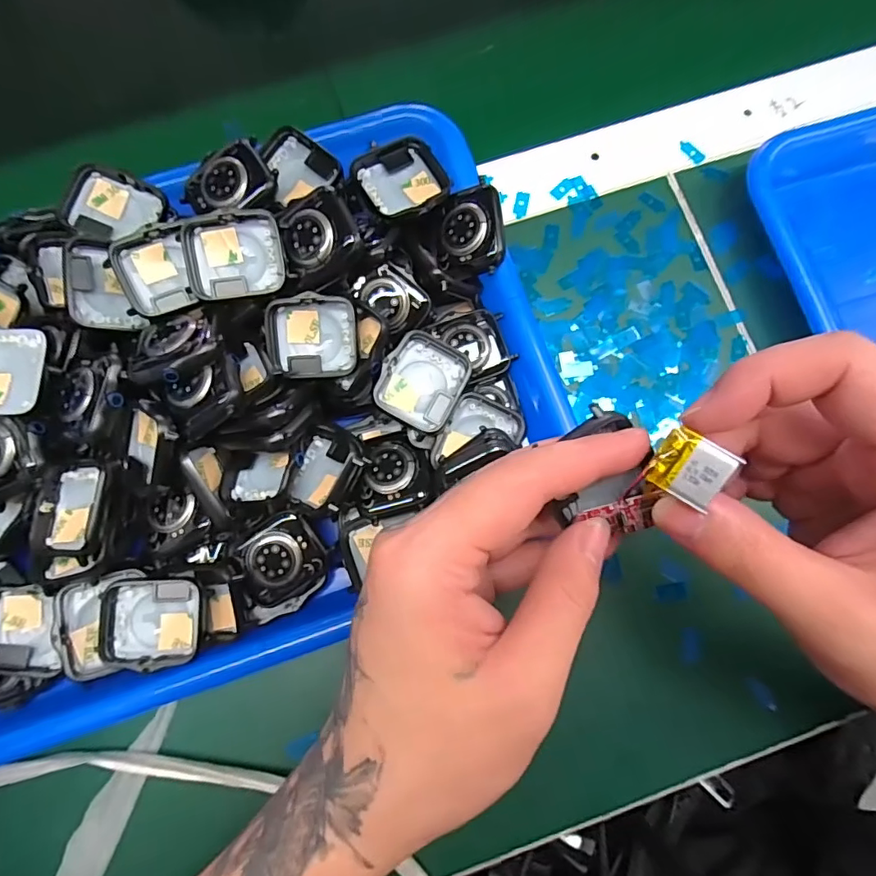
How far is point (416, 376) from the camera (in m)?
0.239
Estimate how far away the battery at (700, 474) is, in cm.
15.4
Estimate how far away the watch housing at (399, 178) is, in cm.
25.8
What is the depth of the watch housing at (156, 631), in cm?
23.3
